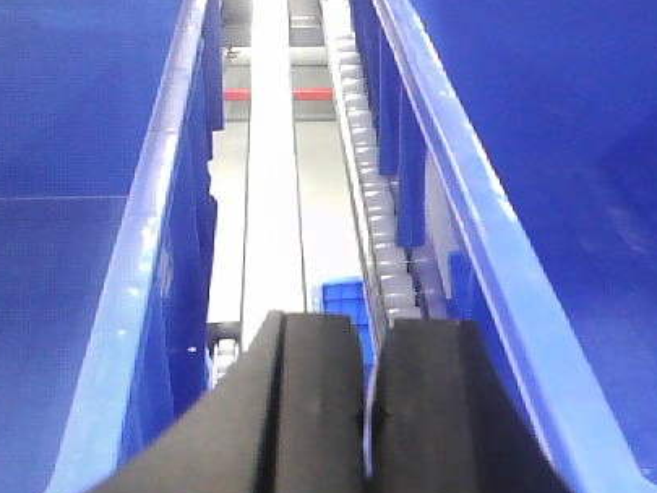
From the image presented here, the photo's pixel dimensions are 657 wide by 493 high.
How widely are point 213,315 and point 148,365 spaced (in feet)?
0.801

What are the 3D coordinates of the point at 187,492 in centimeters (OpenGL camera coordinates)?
(-1.4, -2.4, -8.0)

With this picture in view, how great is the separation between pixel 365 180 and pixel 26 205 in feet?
0.889

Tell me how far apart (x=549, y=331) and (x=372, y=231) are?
0.383 m

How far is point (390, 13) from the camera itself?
1.625 ft

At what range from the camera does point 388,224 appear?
2.046 ft

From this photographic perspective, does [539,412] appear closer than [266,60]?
Yes

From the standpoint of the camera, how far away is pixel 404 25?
48.0 centimetres

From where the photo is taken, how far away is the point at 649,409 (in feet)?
1.470

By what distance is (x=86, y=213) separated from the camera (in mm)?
600

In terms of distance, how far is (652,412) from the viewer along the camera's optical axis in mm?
446

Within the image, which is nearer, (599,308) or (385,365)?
(385,365)

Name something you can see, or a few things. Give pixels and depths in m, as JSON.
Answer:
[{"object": "white roller track", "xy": [377, 188], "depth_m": 0.669}]

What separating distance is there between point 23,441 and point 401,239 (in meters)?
0.279

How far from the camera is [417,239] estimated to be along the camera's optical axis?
56.0 cm

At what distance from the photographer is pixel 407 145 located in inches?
19.69

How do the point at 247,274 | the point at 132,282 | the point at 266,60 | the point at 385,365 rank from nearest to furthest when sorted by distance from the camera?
the point at 385,365
the point at 132,282
the point at 247,274
the point at 266,60

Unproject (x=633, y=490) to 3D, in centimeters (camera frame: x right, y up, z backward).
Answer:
(7.5, -6.0, -19.9)
